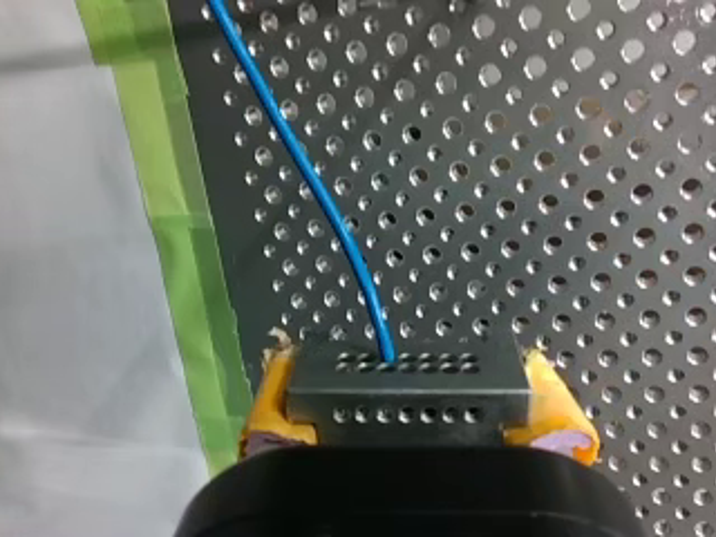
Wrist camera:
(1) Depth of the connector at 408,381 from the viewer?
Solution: Roughly 4 in from the viewpoint.
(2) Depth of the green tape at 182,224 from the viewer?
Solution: Roughly 15 in from the viewpoint.
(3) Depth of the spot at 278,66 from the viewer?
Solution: Roughly 13 in from the viewpoint.
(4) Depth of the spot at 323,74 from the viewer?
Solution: Roughly 13 in from the viewpoint.
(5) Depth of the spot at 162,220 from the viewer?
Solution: Roughly 15 in from the viewpoint.
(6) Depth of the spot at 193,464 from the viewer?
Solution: Roughly 18 in from the viewpoint.
